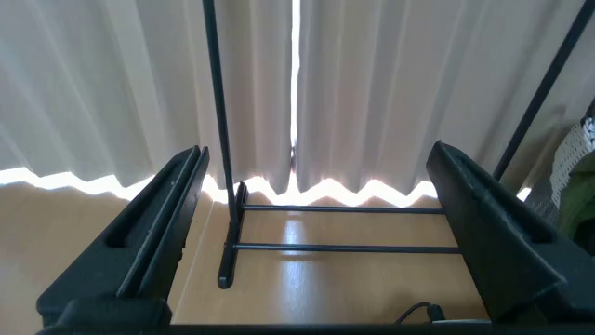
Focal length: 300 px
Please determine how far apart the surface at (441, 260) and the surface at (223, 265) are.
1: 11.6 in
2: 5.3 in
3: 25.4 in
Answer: 3: 25.4 in
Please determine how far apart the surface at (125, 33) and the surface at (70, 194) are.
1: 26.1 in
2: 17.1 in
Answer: 1: 26.1 in
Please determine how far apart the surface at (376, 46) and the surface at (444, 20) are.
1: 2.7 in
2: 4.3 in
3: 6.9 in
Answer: 3: 6.9 in
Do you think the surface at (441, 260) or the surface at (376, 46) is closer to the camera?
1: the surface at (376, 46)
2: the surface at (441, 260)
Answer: 1: the surface at (376, 46)
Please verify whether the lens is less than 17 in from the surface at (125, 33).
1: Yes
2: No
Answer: 2: No
